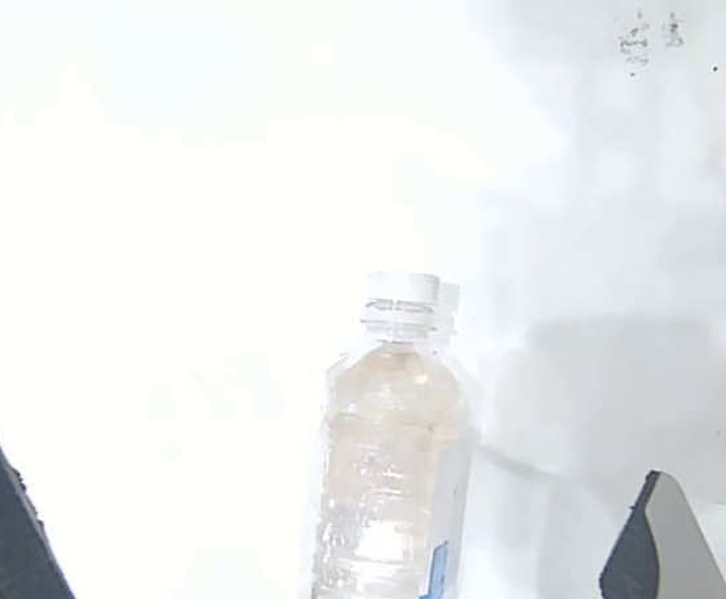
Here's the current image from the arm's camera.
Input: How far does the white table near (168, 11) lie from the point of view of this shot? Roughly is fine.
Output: Approximately 0.32 m.
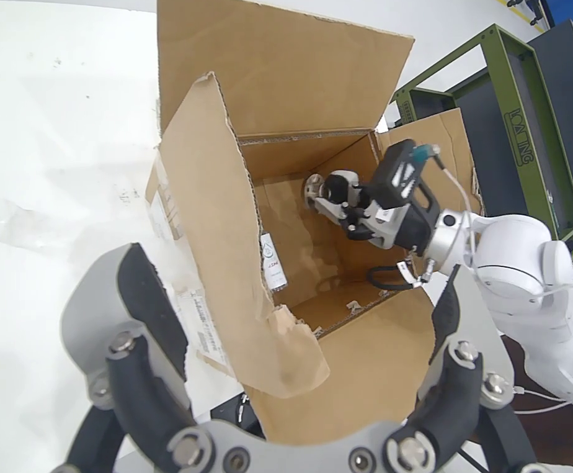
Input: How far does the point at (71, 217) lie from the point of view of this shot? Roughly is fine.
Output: Approximately 0.37 m.
